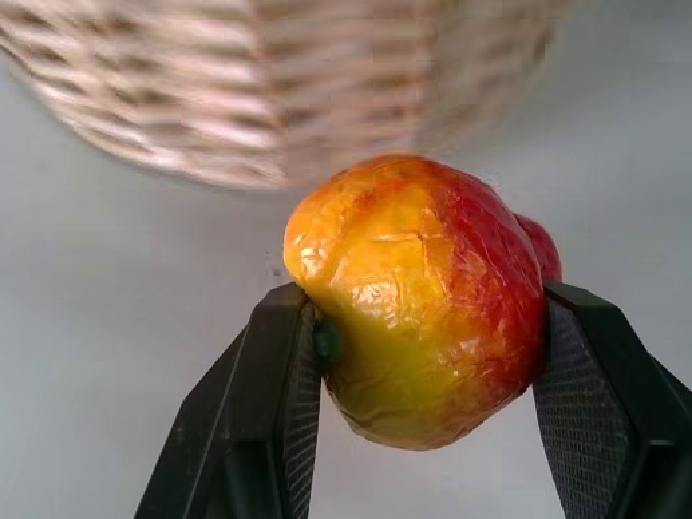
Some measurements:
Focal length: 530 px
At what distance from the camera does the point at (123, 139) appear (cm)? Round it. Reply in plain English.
It's about 15 centimetres away.
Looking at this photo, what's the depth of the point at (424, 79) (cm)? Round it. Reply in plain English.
The camera is 14 centimetres from the point at (424, 79).
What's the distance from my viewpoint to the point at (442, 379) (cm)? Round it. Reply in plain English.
It's 8 centimetres away.
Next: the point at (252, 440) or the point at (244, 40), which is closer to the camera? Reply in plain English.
Closer: the point at (252, 440)
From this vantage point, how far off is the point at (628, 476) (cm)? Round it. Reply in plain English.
The point at (628, 476) sits about 6 centimetres away.
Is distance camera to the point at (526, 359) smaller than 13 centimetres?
Yes
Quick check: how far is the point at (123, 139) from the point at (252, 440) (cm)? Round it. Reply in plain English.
~12 centimetres
